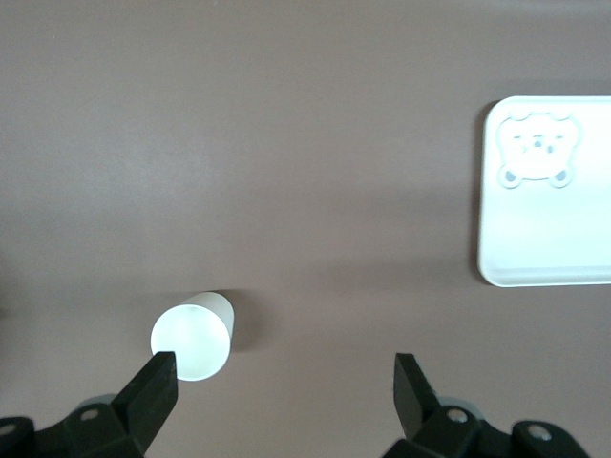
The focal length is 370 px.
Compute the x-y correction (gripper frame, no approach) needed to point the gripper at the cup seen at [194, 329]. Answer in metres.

0.100 left / 0.048 down

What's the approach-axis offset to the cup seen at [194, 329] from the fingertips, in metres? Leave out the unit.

0.189

